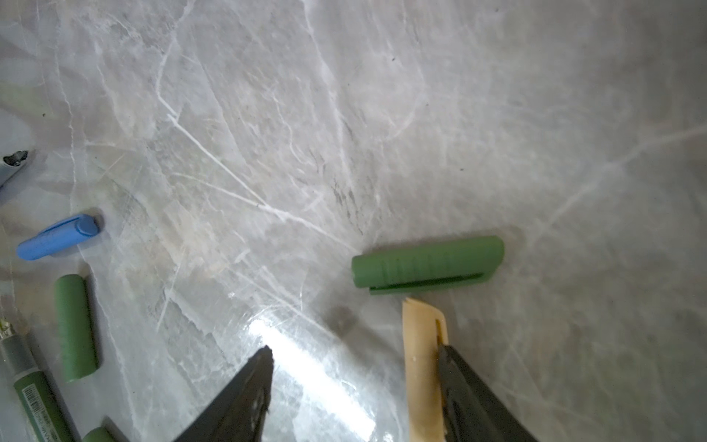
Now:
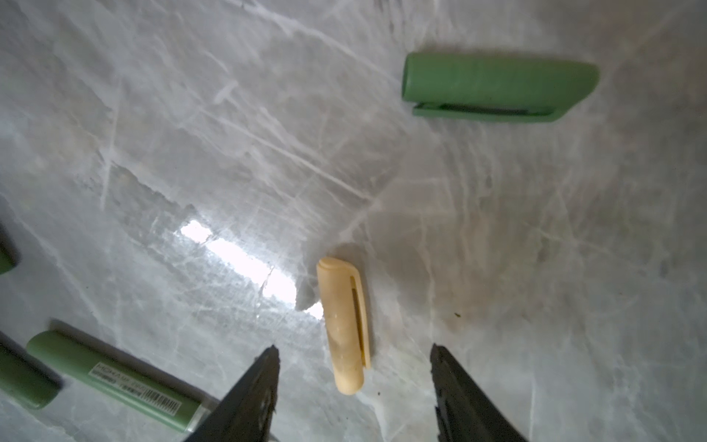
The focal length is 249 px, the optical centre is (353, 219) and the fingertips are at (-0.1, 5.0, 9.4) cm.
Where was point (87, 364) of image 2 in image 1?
out of view
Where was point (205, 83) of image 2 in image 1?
[231, 250]
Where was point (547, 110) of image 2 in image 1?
[476, 274]
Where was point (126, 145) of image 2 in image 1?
[180, 288]
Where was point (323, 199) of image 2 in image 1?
[302, 336]
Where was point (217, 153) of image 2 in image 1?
[232, 296]
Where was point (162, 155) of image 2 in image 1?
[199, 296]
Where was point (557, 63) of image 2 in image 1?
[471, 242]
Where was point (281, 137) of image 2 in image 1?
[274, 287]
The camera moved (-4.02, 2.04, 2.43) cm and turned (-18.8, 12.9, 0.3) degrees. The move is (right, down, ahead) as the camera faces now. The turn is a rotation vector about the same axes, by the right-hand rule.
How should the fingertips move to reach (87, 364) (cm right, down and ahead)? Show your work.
In image 1: out of view, so can't triangulate
Depth by eye ≈ 11.6 cm
Right of the camera ≈ -12.4 cm
Down from the camera ≈ 6.3 cm
From the fingertips = (right, down, depth) − fingertips = (-12.4, 6.3, 11.6) − (-0.1, 5.0, 9.4) = (-12.3, 1.3, 2.2) cm
If I closed now, would that point be between the fingertips? no
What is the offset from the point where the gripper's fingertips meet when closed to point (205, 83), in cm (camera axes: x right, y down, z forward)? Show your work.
In image 1: (231, 250)
Lens distortion: small, but non-square pixels can throw off triangulation
Depth by eye ≈ 8.8 cm
Right of the camera ≈ -5.2 cm
Down from the camera ≈ -4.5 cm
From the fingertips = (right, down, depth) − fingertips = (-5.2, -4.5, 8.8) − (-0.1, 5.0, 9.4) = (-5.1, -9.5, -0.6) cm
If I closed now, would that point be between the fingertips? no
